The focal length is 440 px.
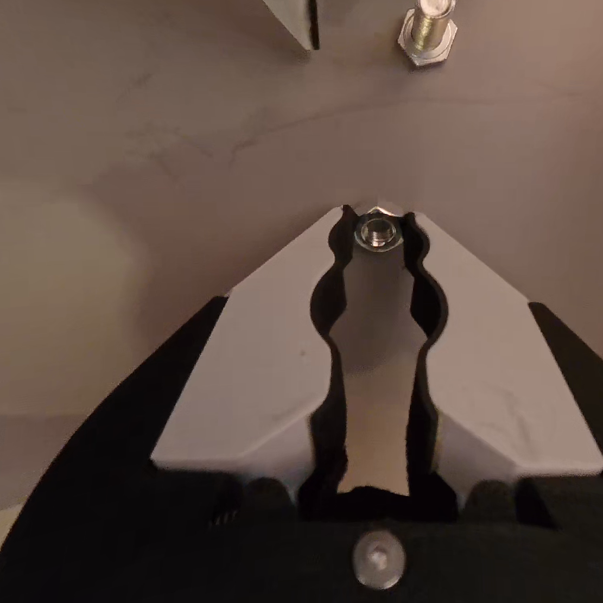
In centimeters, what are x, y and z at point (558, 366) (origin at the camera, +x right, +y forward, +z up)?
(4.7, 7.4, -1.2)

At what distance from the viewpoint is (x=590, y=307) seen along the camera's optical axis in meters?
0.144

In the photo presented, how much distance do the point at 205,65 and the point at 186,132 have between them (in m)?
0.023

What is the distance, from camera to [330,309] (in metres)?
0.104

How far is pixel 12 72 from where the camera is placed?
6.37 inches

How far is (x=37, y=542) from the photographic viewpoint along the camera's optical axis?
6.4 centimetres

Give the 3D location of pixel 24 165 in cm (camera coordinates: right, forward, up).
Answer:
(-9.5, 17.2, 5.0)

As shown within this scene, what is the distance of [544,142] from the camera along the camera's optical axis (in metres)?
0.131

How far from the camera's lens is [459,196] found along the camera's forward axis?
142 millimetres

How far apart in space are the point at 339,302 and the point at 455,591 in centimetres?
6.8

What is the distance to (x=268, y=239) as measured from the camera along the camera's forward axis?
0.162 m

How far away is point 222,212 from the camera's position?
6.40 inches

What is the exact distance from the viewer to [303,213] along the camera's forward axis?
0.156m

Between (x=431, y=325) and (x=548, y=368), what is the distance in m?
0.031

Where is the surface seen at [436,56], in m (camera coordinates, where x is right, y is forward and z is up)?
(0.043, 0.126, 0.078)
